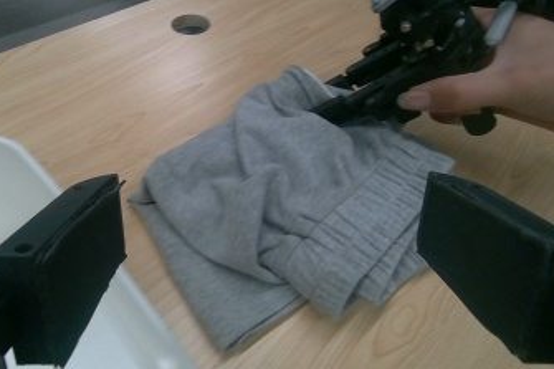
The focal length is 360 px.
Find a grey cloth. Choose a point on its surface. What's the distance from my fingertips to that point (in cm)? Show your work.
Where the fingertips would meet: at (264, 193), depth ≈ 11.4 cm
Grey cloth: at (278, 204), depth ≈ 24.5 cm
Forward = object depth - fingertip depth = 24.5 - 11.4 = 13.1 cm
Right of the fingertips ≈ 2.1 cm
Down from the fingertips ≈ 1.6 cm
Total distance = √(forward² + right² + down²) = √(13.1² + 2.1² + 1.6²) = 13.4 cm
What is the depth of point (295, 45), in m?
0.435
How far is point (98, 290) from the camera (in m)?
0.081
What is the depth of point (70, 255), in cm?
6.9
